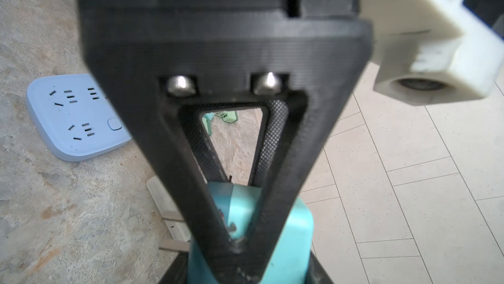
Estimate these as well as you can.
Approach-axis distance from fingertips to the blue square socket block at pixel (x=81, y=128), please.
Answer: Approximately 15.2 cm.
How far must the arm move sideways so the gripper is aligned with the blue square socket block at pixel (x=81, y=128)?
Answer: 20.1 cm left.
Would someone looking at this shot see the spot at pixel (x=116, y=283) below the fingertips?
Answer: Yes.
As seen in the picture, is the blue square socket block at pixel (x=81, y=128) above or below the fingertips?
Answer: Above.
